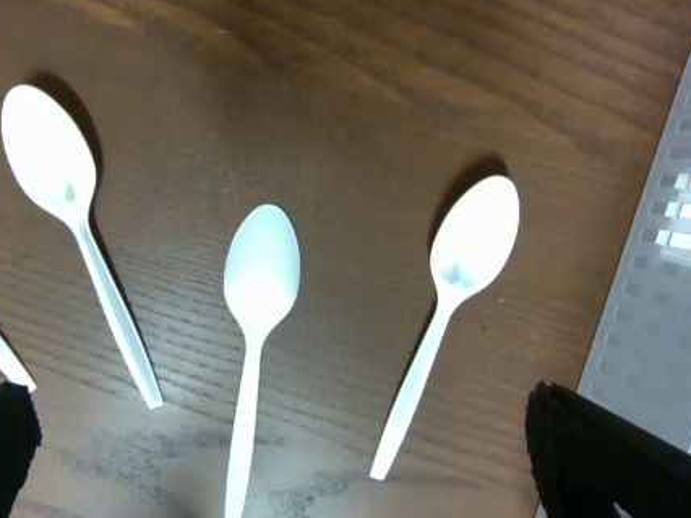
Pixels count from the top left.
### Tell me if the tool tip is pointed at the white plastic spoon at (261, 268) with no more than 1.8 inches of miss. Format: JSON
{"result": false}

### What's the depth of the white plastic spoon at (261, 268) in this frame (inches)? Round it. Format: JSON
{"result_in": 10}

